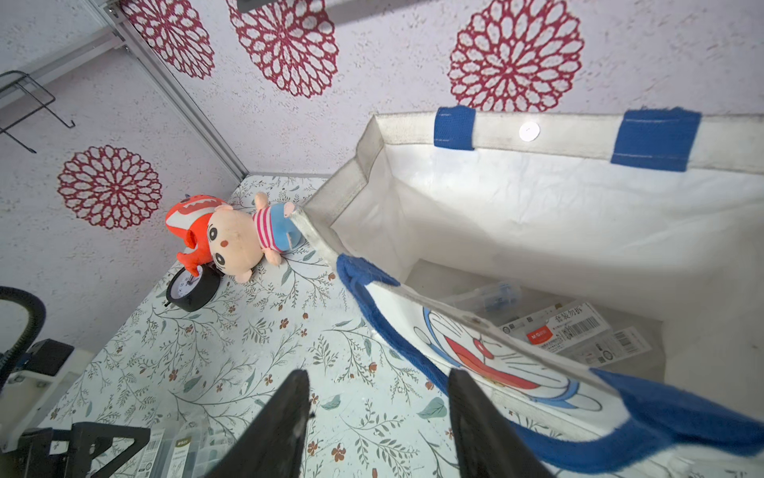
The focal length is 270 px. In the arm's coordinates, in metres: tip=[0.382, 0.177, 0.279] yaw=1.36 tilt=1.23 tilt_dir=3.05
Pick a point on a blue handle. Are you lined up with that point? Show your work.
Blue handle: pixel (675, 417)
Where the gripper would land if it went straight down: (459, 460)
Offset right in the picture ≈ 0.095 m
Offset up in the picture ≈ -0.007 m (measured in the arm's xy plane; from this camera angle, the point appears above the landing spot)
Picture right, in the arm's axes = (cos(yaw), sin(yaw)) = (cos(1.36), sin(1.36)) = (0.209, 0.978)
Picture up, in the arm's axes = (-sin(yaw), cos(yaw)) = (-0.978, 0.209)
Move = offset right × picture right + offset up × picture up = 0.095 × (0.209, 0.978) + (-0.007) × (-0.978, 0.209) = (0.027, 0.091) m
Goal = tip + move = (0.382, 0.177) + (0.027, 0.091) = (0.409, 0.268) m
Length of the move = √(0.027² + 0.091²) = 0.095 m
Lined up (within 0.02 m)? 0.095 ≥ 0.02, so no
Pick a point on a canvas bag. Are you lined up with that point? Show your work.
Canvas bag: pixel (638, 234)
Where the gripper would land if it went straight down: (459, 460)
Offset right in the picture ≈ 0.172 m
Offset up in the picture ≈ 0.113 m
Picture right, in the arm's axes = (cos(yaw), sin(yaw)) = (cos(1.36), sin(1.36)) = (0.209, 0.978)
Picture up, in the arm's axes = (-sin(yaw), cos(yaw)) = (-0.978, 0.209)
Move = offset right × picture right + offset up × picture up = 0.172 × (0.209, 0.978) + 0.113 × (-0.978, 0.209) = (-0.075, 0.192) m
Goal = tip + move = (0.382, 0.177) + (-0.075, 0.192) = (0.307, 0.369) m
Length of the move = √((-0.075)² + 0.192²) = 0.206 m
Lined up (within 0.02 m)? 0.206 ≥ 0.02, so no
